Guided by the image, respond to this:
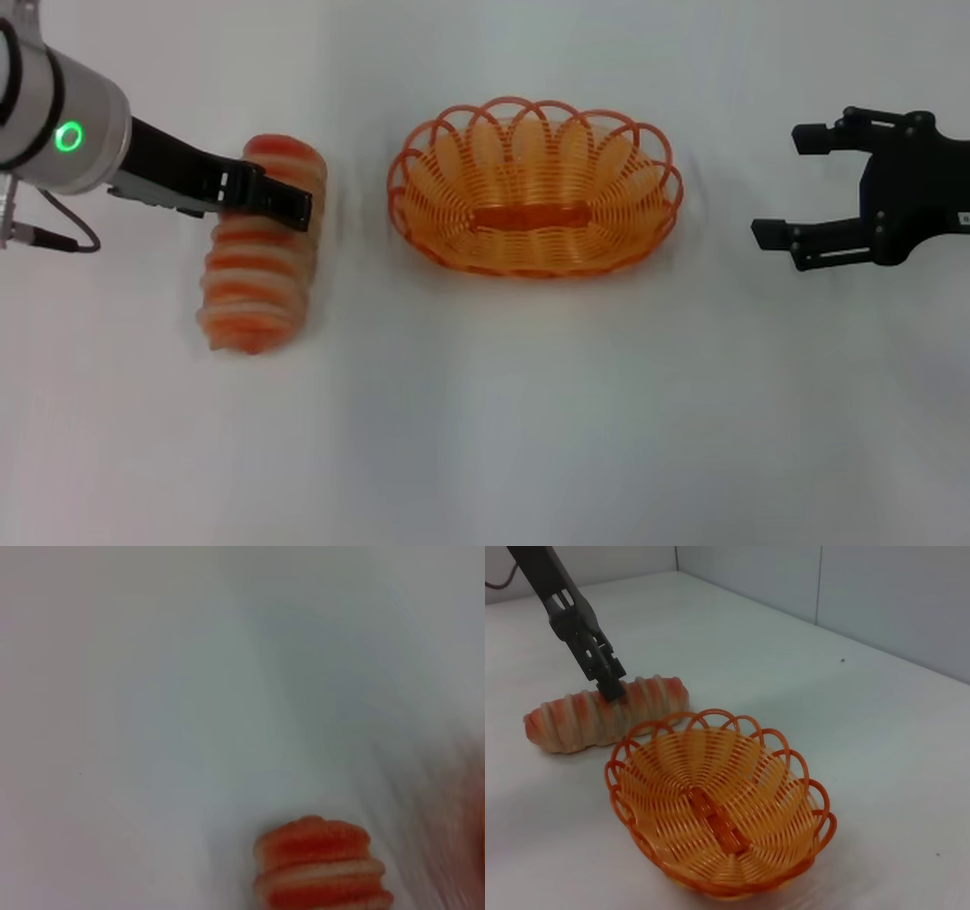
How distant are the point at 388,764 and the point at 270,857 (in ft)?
0.362

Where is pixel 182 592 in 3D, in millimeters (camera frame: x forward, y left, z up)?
(284, 34, 84)

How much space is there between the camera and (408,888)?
0.803ft

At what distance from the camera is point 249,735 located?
0.845 ft

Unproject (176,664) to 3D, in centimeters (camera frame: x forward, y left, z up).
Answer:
(26.3, 3.5, 3.7)

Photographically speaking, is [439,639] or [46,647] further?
[439,639]

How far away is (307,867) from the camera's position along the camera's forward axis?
193 millimetres

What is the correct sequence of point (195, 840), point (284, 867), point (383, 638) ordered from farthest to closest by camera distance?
point (383, 638)
point (195, 840)
point (284, 867)

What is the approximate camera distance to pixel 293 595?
0.303 m

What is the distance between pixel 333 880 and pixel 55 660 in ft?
0.581

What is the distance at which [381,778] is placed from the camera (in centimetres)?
26.6

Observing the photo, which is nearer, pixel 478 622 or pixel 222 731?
pixel 222 731

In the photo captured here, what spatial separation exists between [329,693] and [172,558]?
0.130 metres

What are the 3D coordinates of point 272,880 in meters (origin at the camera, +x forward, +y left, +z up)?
(0.193, -0.015, -0.063)

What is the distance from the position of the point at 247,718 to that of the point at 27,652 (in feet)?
0.399

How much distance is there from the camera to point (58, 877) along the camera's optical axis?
0.207 m

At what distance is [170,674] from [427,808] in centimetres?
16.5

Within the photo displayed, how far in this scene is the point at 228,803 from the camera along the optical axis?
0.239 m

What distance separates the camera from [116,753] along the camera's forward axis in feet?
0.772

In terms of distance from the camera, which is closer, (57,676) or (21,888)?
(21,888)

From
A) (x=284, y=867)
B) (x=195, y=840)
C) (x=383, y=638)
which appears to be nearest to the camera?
(x=284, y=867)

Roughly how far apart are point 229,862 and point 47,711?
0.390 ft

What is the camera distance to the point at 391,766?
271mm
